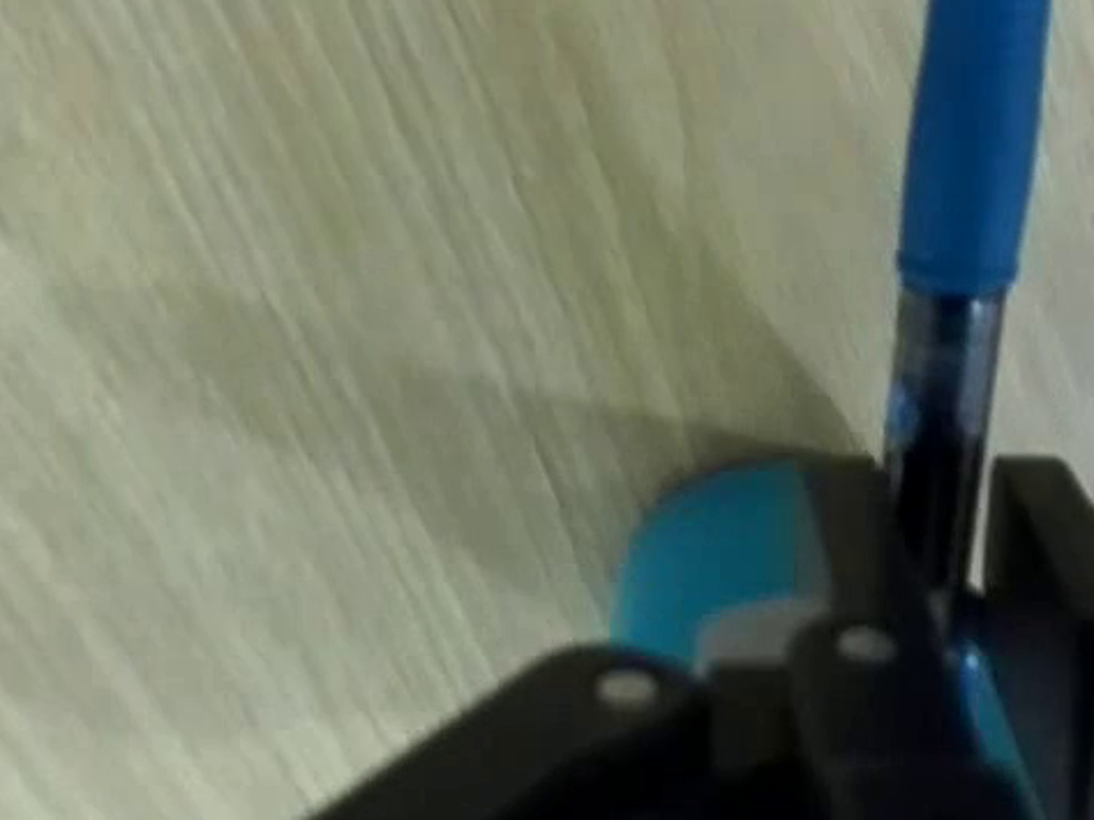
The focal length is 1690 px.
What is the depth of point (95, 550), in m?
0.309
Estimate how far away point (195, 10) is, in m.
0.262
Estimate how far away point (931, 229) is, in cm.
15.2
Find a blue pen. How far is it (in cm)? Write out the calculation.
Position in the image: (972, 132)
Edges: (910, 130), (1035, 147)
Apparent span = sqrt((1035 - 910)^2 + (147 - 130)^2) = 126 px
True span: about 1.1 cm
Distance = focal length * true span / apparent span = 1690 * 1.1 / 126 = 14.8 cm
